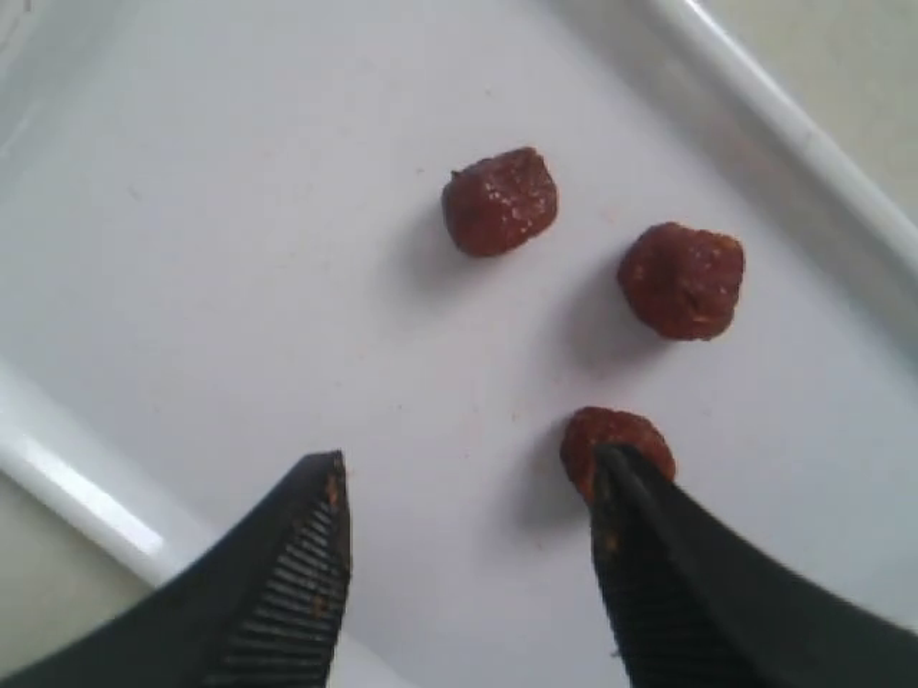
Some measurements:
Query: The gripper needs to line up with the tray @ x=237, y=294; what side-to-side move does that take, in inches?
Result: 2.2 inches left
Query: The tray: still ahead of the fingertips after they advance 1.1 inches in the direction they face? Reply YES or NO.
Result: YES
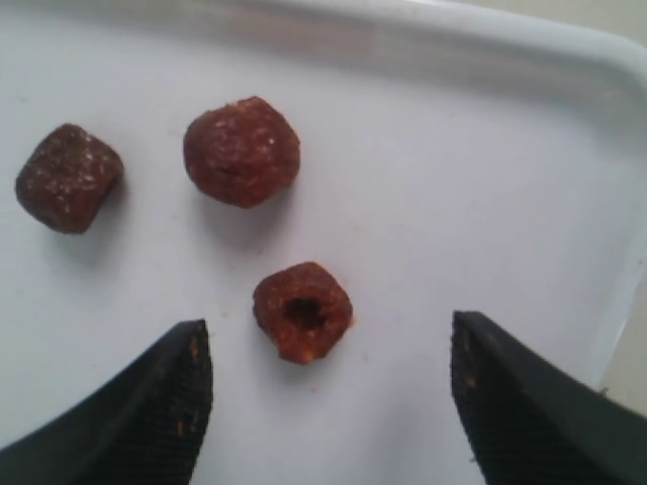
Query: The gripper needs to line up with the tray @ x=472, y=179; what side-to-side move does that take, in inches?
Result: 1.6 inches right
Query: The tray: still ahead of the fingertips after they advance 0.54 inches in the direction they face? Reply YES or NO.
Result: YES
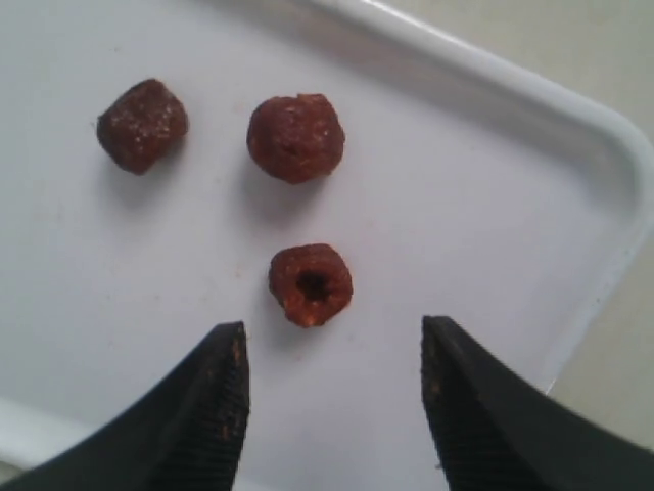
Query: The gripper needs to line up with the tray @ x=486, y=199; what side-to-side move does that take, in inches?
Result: 2.0 inches right
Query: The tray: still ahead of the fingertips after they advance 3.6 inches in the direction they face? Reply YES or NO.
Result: NO
